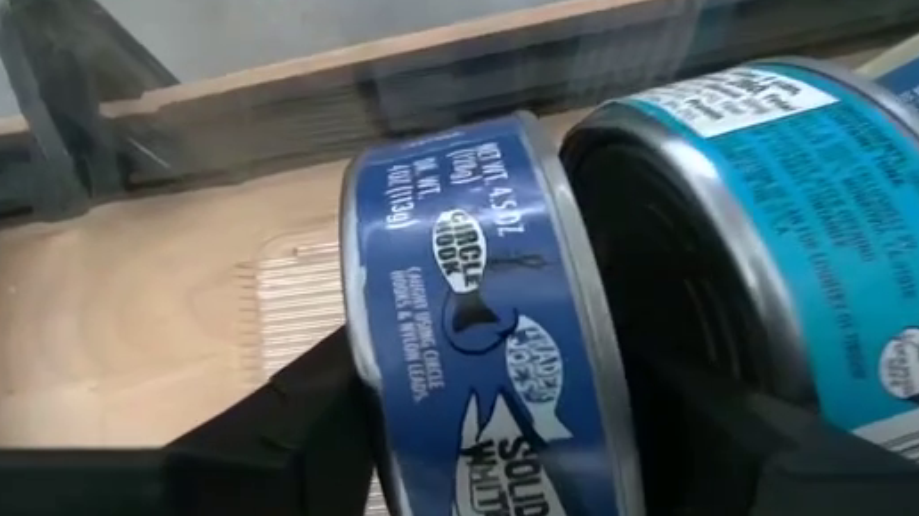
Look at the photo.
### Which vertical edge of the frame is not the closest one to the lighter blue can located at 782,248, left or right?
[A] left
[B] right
A

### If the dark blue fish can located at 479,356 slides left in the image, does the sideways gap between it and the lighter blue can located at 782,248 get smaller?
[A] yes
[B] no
B

